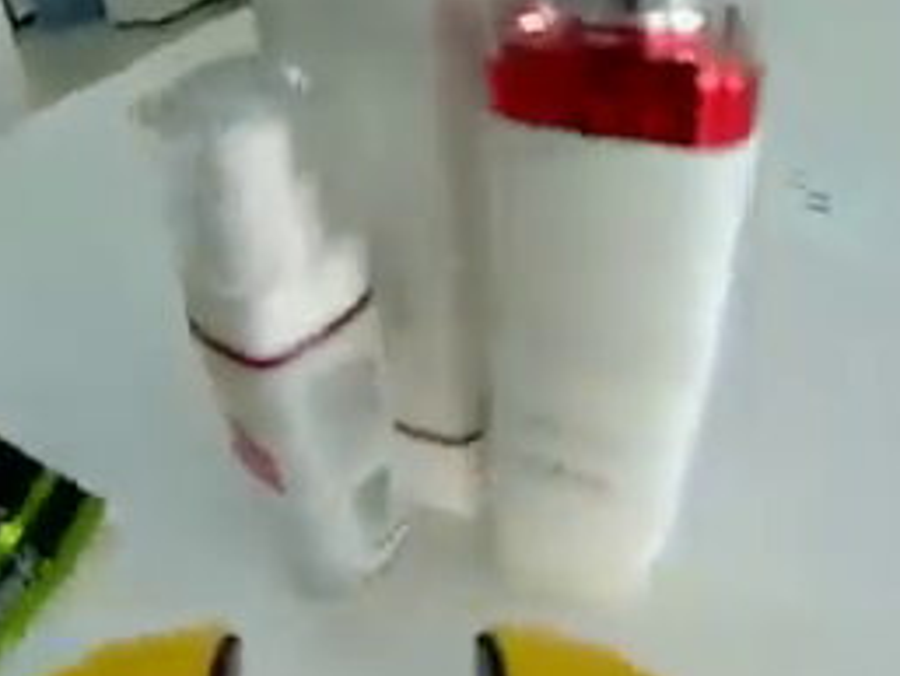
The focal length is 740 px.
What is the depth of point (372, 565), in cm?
16.7
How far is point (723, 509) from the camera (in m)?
0.169
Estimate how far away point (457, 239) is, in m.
0.123
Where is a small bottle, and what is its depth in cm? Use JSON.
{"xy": [281, 313], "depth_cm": 11.8}
